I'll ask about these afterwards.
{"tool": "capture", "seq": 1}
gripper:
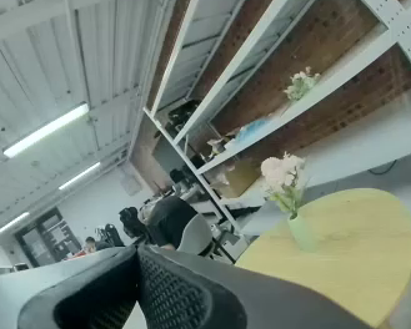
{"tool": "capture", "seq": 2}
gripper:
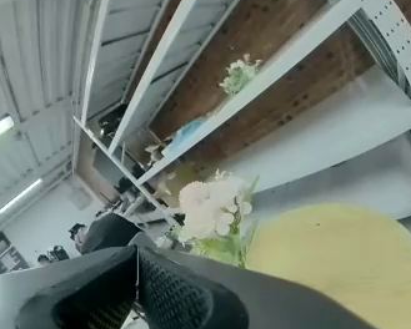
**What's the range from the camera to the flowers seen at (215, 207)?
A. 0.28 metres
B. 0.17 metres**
A.

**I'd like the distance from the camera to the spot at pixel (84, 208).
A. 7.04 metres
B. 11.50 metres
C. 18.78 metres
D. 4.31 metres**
D.

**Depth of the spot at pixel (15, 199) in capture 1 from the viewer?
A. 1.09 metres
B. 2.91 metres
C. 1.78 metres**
B.

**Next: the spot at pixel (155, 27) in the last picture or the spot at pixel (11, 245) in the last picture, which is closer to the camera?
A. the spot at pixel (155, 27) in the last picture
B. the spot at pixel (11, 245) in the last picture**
A.

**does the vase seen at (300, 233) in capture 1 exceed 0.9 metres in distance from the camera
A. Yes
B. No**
B.

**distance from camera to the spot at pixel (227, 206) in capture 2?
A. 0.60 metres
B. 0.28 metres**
B.

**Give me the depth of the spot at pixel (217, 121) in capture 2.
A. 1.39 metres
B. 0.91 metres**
B.

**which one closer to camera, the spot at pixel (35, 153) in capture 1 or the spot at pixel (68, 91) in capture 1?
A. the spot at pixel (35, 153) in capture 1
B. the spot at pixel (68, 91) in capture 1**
B.

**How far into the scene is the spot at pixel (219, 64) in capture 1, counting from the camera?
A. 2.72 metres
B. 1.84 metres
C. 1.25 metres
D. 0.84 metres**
B.

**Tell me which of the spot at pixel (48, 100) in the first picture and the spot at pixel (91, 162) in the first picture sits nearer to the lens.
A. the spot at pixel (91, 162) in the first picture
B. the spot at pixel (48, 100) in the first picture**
B.

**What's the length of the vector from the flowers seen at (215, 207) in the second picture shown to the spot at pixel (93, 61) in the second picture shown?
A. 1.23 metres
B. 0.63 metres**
A.

